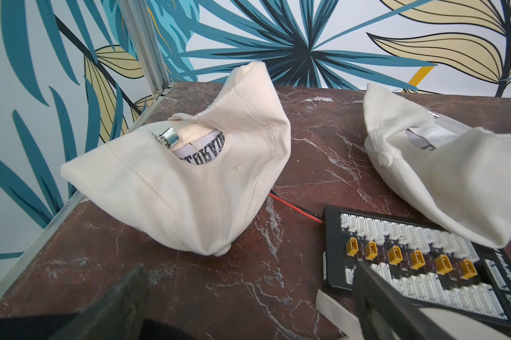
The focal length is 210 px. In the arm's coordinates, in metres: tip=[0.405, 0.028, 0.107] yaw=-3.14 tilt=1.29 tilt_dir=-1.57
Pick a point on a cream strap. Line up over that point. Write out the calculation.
Cream strap: at (335, 315)
Where the gripper would land: (249, 321)
Offset right in the image ≈ 0.065 m
Offset up in the image ≈ 0.002 m
Image right, in the arm's axes = (cos(yaw), sin(yaw)) = (cos(-3.14), sin(-3.14)) = (-1.000, -0.002)
Image up, in the arm's axes = (-sin(yaw), cos(yaw)) = (0.002, -1.000)
Move = offset right * image right + offset up * image up = 0.065 * (-1.000, -0.002) + 0.002 * (0.002, -1.000) = (-0.065, -0.002) m
Target = tip + move = (0.405, 0.028) + (-0.065, -0.002) = (0.340, 0.026) m
Length of the move = sqrt((-0.065)^2 + (-0.002)^2) = 0.065 m
Lined up before the move (within 0.02 m)? 0.065 >= 0.02, so no
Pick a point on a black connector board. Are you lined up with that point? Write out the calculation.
Black connector board: at (417, 258)
Where the gripper would land: (249, 321)
Offset right in the image ≈ 0.134 m
Offset up in the image ≈ 0.033 m
Image right, in the arm's axes = (cos(yaw), sin(yaw)) = (cos(-3.14), sin(-3.14)) = (-1.000, -0.002)
Image up, in the arm's axes = (-sin(yaw), cos(yaw)) = (0.002, -1.000)
Move = offset right * image right + offset up * image up = 0.134 * (-1.000, -0.002) + 0.033 * (0.002, -1.000) = (-0.134, -0.033) m
Target = tip + move = (0.405, 0.028) + (-0.134, -0.033) = (0.271, -0.005) m
Length of the move = sqrt((-0.134)^2 + (-0.033)^2) = 0.138 m
Lined up (within 0.02 m)? 0.138 >= 0.02, so no
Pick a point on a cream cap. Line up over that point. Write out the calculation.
Cream cap: at (184, 169)
Where the gripper would land: (249, 321)
Offset right in the image ≈ -0.067 m
Offset up in the image ≈ 0.110 m
Image right, in the arm's axes = (cos(yaw), sin(yaw)) = (cos(-3.14), sin(-3.14)) = (-1.000, -0.002)
Image up, in the arm's axes = (-sin(yaw), cos(yaw)) = (0.002, -1.000)
Move = offset right * image right + offset up * image up = -0.067 * (-1.000, -0.002) + 0.110 * (0.002, -1.000) = (0.067, -0.110) m
Target = tip + move = (0.405, 0.028) + (0.067, -0.110) = (0.472, -0.082) m
Length of the move = sqrt(0.067^2 + (-0.110)^2) = 0.129 m
Lined up before the move (within 0.02 m)? 0.129 >= 0.02, so no
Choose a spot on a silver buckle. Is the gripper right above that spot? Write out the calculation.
Silver buckle: at (167, 137)
Where the gripper would land: (249, 321)
Offset right in the image ≈ -0.095 m
Offset up in the image ≈ 0.151 m
Image right, in the arm's axes = (cos(yaw), sin(yaw)) = (cos(-3.14), sin(-3.14)) = (-1.000, -0.002)
Image up, in the arm's axes = (-sin(yaw), cos(yaw)) = (0.002, -1.000)
Move = offset right * image right + offset up * image up = -0.095 * (-1.000, -0.002) + 0.151 * (0.002, -1.000) = (0.095, -0.151) m
Target = tip + move = (0.405, 0.028) + (0.095, -0.151) = (0.500, -0.123) m
Length of the move = sqrt(0.095^2 + (-0.151)^2) = 0.178 m
Lined up (within 0.02 m)? 0.178 >= 0.02, so no
